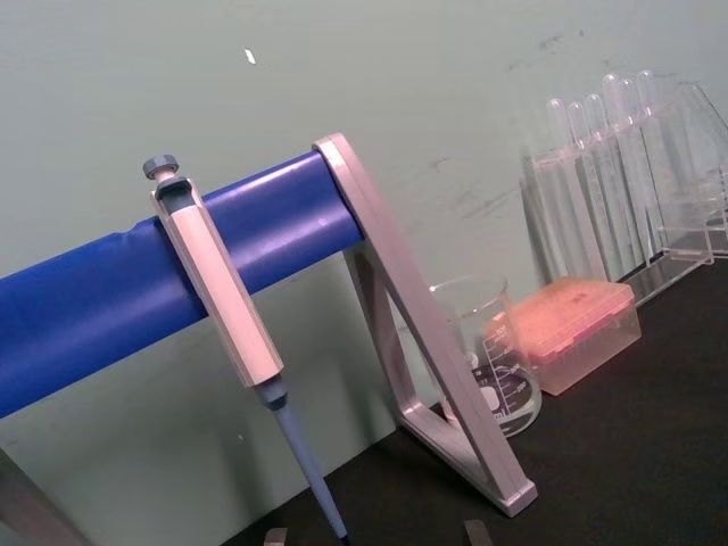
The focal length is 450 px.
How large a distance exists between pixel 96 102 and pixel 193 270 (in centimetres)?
20.0

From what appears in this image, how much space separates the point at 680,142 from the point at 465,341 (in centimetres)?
34.9

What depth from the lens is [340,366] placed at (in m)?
0.407

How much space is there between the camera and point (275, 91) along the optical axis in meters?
0.348

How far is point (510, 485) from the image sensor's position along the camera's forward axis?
0.285 meters

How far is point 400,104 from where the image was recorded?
0.378 m

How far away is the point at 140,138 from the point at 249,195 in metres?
0.162

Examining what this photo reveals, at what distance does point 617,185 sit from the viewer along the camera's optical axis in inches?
18.86

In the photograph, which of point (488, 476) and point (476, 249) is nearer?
point (488, 476)

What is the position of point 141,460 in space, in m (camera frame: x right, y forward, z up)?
(-0.184, 0.364, -0.159)

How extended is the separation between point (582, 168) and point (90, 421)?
0.499 m

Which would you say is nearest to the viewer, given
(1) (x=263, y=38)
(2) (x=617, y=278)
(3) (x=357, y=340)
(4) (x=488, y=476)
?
(4) (x=488, y=476)

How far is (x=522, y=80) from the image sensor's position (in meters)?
0.409

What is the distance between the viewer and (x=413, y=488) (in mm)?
344

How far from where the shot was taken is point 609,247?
48.4 centimetres

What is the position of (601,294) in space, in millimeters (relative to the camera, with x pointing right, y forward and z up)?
(210, 398, -25)

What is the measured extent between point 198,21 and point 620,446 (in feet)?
1.387

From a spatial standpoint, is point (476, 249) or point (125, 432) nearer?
point (125, 432)

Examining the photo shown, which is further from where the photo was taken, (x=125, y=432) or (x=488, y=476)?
(x=125, y=432)

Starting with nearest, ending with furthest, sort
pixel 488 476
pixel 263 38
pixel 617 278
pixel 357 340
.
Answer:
pixel 488 476
pixel 263 38
pixel 357 340
pixel 617 278

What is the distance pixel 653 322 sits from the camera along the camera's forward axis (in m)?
0.401

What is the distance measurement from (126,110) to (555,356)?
0.381 metres

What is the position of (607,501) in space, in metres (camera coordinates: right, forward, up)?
(0.151, 0.277, -0.147)
